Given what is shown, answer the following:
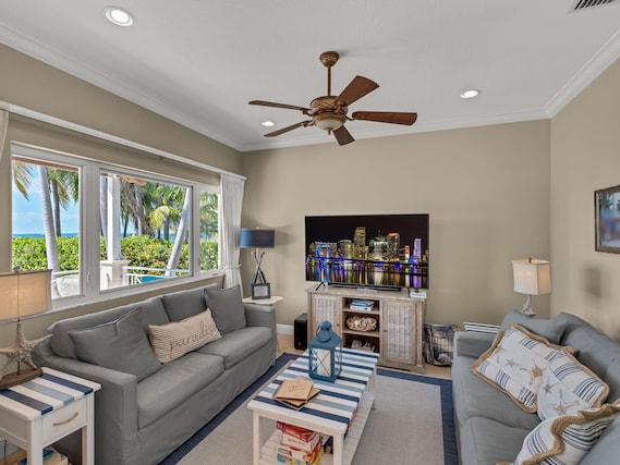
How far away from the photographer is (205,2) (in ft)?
5.83

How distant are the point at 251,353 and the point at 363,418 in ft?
3.78

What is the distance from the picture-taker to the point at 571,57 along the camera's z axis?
2.48 m

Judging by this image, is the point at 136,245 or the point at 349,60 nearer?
the point at 349,60

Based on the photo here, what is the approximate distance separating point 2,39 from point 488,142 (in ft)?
14.4

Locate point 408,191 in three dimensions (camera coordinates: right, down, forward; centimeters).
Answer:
(122, -52, 398)

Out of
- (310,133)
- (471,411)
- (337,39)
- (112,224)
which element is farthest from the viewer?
(310,133)

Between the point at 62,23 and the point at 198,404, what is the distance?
2.71 meters

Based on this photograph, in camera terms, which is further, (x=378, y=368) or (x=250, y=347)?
(x=378, y=368)

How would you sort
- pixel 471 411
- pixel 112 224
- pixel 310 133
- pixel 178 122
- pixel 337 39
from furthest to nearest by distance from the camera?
pixel 310 133 → pixel 178 122 → pixel 112 224 → pixel 337 39 → pixel 471 411

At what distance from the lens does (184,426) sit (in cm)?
212

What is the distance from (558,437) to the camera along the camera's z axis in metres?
1.24

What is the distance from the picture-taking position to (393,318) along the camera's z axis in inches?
139

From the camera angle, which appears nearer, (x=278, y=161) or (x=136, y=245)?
(x=136, y=245)

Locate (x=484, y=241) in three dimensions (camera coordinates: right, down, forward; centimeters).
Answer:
(200, 10, 371)

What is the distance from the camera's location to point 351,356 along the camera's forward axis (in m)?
2.53

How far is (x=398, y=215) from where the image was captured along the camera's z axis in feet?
12.3

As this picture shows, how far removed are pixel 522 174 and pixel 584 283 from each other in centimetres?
133

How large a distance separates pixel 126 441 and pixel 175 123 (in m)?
2.99

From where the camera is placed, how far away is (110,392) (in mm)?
1746

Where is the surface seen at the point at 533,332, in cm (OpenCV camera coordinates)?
(153, 69, 224)

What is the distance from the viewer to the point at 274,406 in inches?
71.7

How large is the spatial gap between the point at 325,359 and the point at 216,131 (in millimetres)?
3182
